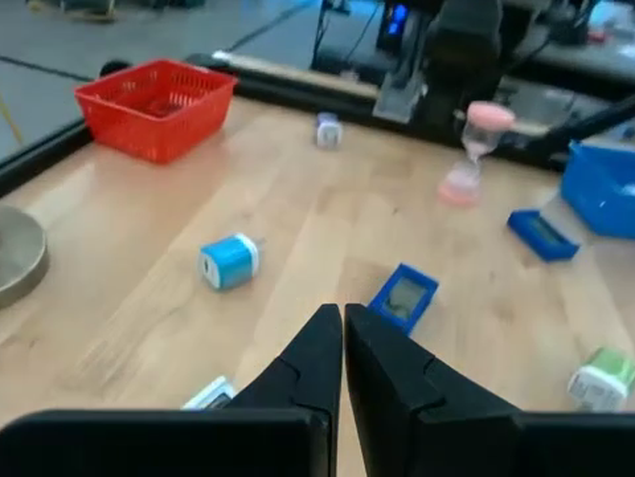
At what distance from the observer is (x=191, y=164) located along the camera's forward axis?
447 mm

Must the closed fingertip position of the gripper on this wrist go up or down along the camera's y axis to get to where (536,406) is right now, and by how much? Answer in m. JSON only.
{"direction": "down", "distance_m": 0.089}

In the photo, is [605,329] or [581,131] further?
[581,131]

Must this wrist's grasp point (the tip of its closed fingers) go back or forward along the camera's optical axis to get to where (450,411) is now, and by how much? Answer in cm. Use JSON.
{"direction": "back", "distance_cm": 5.3}

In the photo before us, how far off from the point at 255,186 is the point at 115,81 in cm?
20.4

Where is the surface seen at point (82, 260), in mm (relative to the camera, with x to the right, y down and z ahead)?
(-178, 17, 316)

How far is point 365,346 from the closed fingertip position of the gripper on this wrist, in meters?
0.03

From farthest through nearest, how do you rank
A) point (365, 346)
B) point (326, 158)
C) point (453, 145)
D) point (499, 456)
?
point (453, 145), point (326, 158), point (365, 346), point (499, 456)

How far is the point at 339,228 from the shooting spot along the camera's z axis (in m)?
0.40

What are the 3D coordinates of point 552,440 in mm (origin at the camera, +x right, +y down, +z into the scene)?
(19, 17, 35)

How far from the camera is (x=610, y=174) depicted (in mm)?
525

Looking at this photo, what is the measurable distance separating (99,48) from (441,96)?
3.26 metres

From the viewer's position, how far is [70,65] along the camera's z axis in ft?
9.01

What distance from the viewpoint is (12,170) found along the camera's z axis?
1.202 ft

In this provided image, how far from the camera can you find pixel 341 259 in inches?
14.45

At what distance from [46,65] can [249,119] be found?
2.87 m

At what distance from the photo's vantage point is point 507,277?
382 mm

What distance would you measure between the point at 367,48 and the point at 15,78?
241.0cm

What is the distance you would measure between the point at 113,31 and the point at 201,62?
11.120 feet

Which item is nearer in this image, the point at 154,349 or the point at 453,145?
the point at 154,349

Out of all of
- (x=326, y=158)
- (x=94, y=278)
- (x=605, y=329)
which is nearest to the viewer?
(x=94, y=278)

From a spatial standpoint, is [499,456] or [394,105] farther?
[394,105]

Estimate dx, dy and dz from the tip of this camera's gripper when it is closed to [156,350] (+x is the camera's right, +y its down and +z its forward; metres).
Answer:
(-0.108, 0.051, 0.156)

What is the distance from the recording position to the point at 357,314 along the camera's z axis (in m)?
0.10

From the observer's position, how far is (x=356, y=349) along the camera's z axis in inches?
3.52

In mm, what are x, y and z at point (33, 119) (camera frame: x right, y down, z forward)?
(-1464, -612, 2137)

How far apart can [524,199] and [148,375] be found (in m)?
0.44
